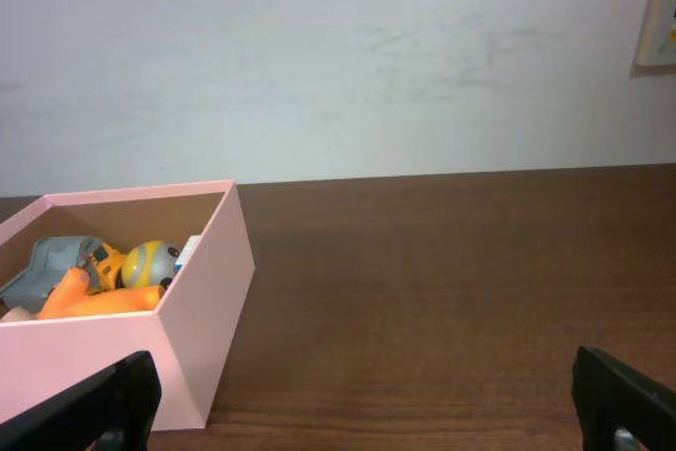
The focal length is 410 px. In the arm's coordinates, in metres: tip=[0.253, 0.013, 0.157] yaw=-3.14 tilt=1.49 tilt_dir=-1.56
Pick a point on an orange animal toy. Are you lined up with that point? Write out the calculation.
Orange animal toy: pixel (70, 302)
Going straight down, the gripper lands: below the image
Offset right in the image ≈ -0.211 m
Offset up in the image ≈ 0.156 m
Image right, in the arm's axes = (cos(yaw), sin(yaw)) = (cos(-3.14), sin(-3.14)) = (-1.000, -0.002)
Image up, in the arm's axes = (-sin(yaw), cos(yaw)) = (0.002, -1.000)
Move = offset right × image right + offset up × image up = -0.211 × (-1.000, -0.002) + 0.156 × (0.002, -1.000) = (0.211, -0.156) m
New position = tip + move = (0.253, 0.013) + (0.211, -0.156) = (0.464, -0.143) m
Length of the move = √(0.211² + (-0.156)²) = 0.262 m
Lined up (within 0.02 m)? 0.262 ≥ 0.02, so no
